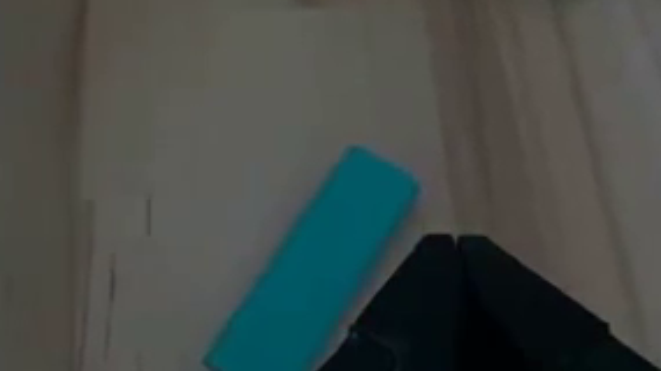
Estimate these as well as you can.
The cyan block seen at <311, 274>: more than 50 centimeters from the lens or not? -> no
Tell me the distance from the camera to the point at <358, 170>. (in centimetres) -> The camera is 22.1 centimeters from the point at <358, 170>.
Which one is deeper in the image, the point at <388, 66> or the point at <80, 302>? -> The point at <388, 66> is the more distant one.
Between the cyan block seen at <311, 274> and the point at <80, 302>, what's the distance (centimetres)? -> About 6.6 centimeters.
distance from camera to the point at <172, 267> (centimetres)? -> About 22.1 centimeters.
